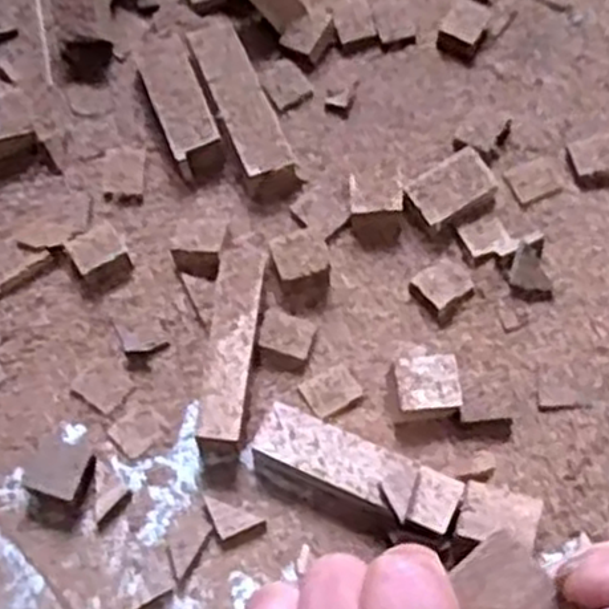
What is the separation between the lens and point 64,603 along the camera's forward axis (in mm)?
603

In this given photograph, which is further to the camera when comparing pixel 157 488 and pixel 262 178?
pixel 262 178

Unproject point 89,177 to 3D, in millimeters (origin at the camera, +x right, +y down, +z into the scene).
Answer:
(-156, -91, 723)

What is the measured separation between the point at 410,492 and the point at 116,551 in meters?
0.193

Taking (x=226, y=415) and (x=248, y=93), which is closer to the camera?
(x=226, y=415)

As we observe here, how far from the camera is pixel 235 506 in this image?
62.1 cm

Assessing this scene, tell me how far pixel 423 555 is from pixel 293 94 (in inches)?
21.33

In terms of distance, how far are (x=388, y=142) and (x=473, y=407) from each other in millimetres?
217

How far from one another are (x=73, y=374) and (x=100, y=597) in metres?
0.152

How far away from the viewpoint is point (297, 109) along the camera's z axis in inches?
29.54

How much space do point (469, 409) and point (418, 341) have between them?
2.43 inches

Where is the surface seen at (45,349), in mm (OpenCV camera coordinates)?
(-177, 31, 671)

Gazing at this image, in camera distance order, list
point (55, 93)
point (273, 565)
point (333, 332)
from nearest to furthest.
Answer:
point (273, 565)
point (333, 332)
point (55, 93)

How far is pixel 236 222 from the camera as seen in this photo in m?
0.705

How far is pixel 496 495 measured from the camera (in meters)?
0.605

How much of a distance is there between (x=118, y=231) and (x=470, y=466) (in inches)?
11.60

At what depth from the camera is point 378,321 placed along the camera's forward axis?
681 millimetres

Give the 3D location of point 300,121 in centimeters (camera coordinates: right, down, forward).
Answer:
(-0.3, -13.5, 74.7)

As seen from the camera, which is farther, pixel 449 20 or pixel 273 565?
pixel 449 20

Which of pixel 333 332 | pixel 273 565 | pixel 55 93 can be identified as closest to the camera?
pixel 273 565

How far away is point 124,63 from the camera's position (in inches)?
29.93

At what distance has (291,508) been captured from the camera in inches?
24.90

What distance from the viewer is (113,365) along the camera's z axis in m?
0.666
